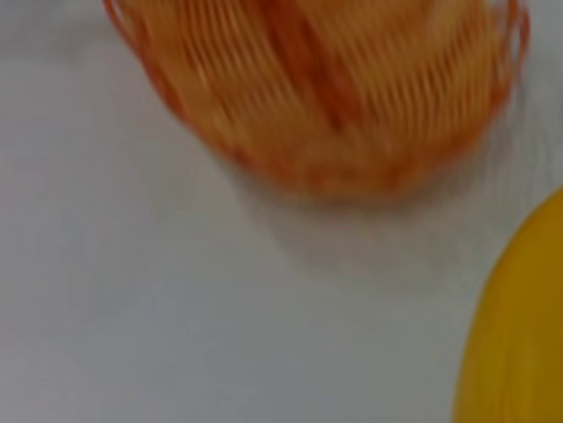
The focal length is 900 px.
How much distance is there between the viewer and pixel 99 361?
0.918 feet

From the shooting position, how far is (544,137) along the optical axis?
312 mm

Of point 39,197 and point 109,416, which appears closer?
point 109,416

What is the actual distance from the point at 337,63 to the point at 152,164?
0.077 metres

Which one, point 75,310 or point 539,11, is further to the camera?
point 539,11

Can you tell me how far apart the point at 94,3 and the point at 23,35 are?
3.1 centimetres

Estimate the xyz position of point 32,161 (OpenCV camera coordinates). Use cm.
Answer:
(-8.8, -1.8, 32.6)

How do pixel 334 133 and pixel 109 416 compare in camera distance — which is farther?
pixel 334 133

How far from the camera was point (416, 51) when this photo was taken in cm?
32.0

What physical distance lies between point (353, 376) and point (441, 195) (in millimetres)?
71

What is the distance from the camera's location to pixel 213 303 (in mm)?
287

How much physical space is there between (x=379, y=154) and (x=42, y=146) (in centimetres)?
12.2

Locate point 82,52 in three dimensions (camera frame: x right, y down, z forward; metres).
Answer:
(-0.077, -0.062, 0.355)

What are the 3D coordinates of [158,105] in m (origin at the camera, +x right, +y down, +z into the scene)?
(-0.045, -0.039, 0.336)

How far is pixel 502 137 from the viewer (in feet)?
1.028

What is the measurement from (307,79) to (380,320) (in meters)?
0.100

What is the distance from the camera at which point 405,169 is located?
0.276 metres

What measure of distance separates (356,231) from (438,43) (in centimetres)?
7.5

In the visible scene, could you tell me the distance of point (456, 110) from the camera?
0.961 ft

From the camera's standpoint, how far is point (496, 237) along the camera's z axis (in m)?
0.291

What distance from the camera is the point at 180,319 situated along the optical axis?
285 mm
